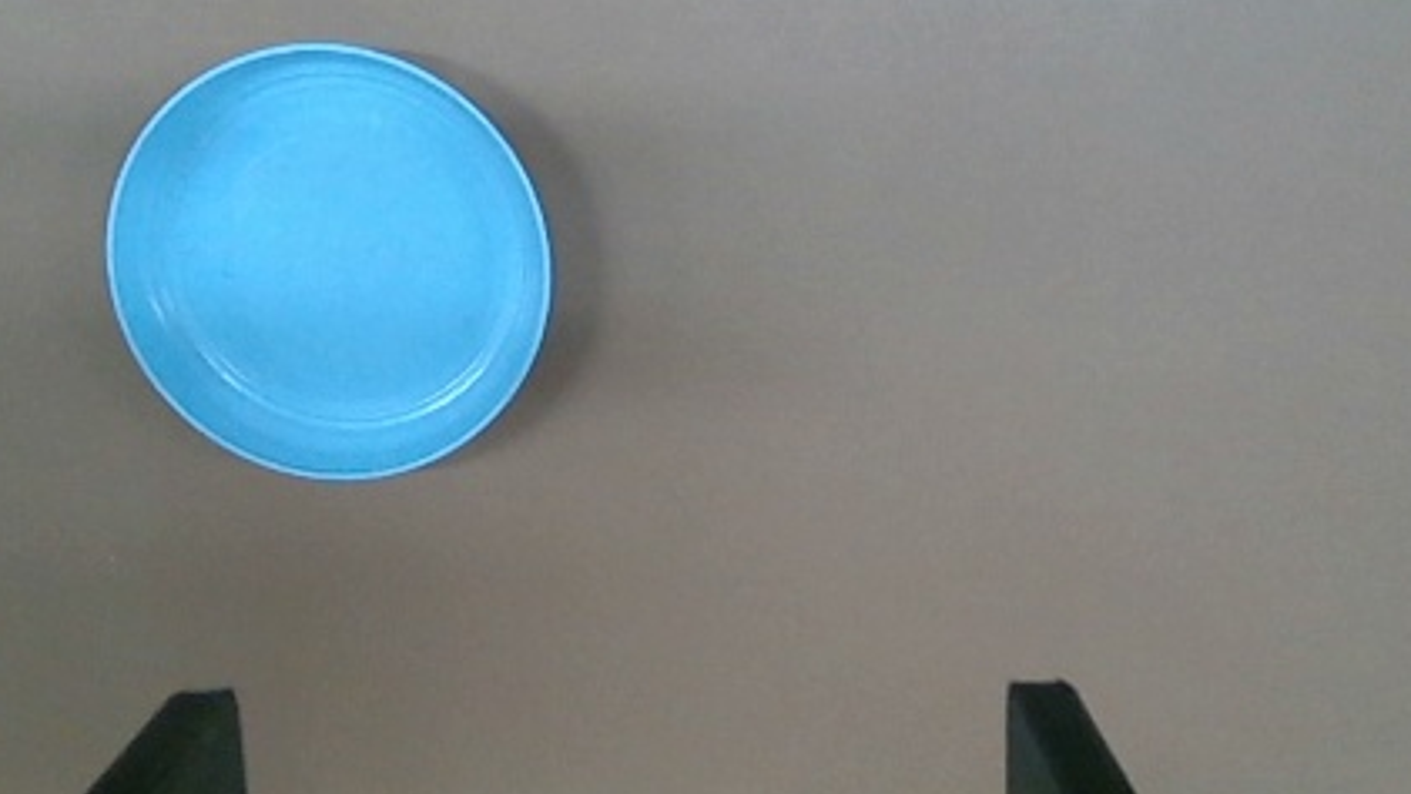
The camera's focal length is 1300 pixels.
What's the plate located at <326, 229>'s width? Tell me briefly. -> The plate located at <326, 229>: about 7.8 inches.
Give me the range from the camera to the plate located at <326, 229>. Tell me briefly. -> Estimated at 23.0 inches.
